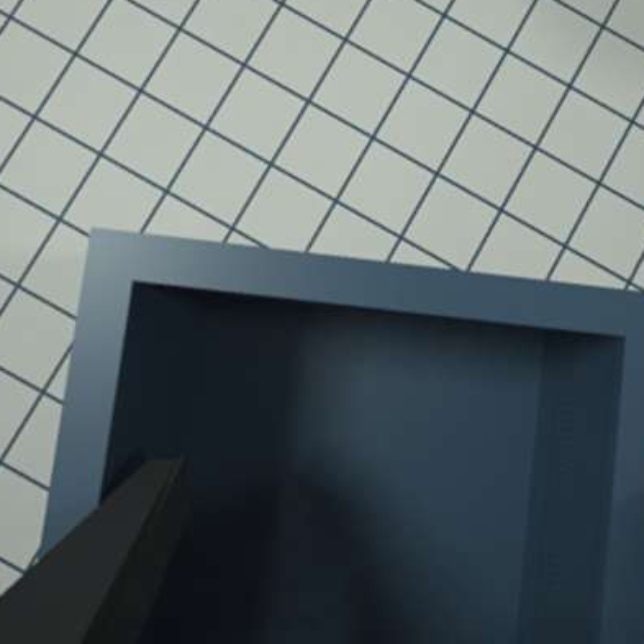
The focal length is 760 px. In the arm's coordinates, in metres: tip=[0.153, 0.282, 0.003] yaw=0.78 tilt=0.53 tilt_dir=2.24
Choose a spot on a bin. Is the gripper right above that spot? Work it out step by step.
Bin: at (371, 443)
Spot straight below the gripper: (415, 432)
Offset right in the image ≈ -0.009 m
Offset up in the image ≈ -0.002 m
Image right, in the arm's axes = (cos(yaw), sin(yaw)) = (cos(0.78), sin(0.78)) = (0.711, 0.703)
Image up, in the arm's axes = (-sin(yaw), cos(yaw)) = (-0.703, 0.711)
Move = offset right · image right + offset up · image up = -0.009 · (0.711, 0.703) + (-0.002) · (-0.703, 0.711) = (-0.005, -0.008) m
New position = tip + move = (0.153, 0.282) + (-0.005, -0.008) = (0.148, 0.274) m
Distance to move = √((-0.005)² + (-0.008)²) = 0.009 m
Lined up (within 0.02 m)? 0.009 < 0.02, so yes
